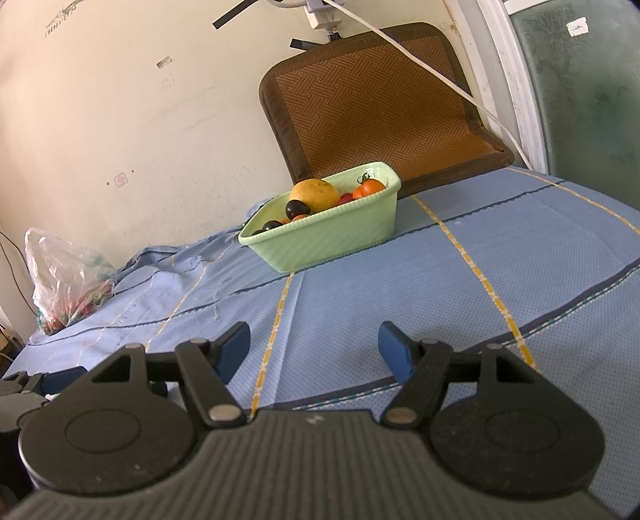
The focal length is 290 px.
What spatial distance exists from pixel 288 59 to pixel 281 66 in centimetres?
1.8

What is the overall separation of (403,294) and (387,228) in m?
0.091

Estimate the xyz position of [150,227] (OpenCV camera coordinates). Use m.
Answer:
(-0.346, -0.066, 0.566)

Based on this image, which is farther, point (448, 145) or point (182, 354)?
point (448, 145)

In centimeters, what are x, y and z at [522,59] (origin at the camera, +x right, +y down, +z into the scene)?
(31.3, -29.9, 28.8)

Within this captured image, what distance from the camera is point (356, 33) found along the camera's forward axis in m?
0.410

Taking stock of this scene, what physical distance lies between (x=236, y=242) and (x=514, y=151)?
52.1cm

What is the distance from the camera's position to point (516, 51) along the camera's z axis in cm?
28.7

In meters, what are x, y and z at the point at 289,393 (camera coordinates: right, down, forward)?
(-0.014, 0.078, 0.160)

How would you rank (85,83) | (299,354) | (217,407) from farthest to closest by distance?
(85,83)
(299,354)
(217,407)

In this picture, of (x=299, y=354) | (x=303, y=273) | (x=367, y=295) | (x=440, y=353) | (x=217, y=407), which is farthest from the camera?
(x=303, y=273)

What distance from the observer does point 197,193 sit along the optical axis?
1.767 ft

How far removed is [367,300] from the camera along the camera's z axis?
21.1 cm

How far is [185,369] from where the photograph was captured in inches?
2.81

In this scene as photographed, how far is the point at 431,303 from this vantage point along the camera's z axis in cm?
18.1

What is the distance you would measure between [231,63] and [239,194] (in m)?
0.249

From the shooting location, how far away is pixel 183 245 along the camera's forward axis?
0.584m

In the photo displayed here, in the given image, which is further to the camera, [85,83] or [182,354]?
[85,83]

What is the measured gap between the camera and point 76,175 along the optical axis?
506mm

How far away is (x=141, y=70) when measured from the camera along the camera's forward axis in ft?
1.392

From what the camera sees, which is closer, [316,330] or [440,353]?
[440,353]

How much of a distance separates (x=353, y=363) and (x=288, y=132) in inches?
16.36

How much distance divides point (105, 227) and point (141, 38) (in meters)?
0.423
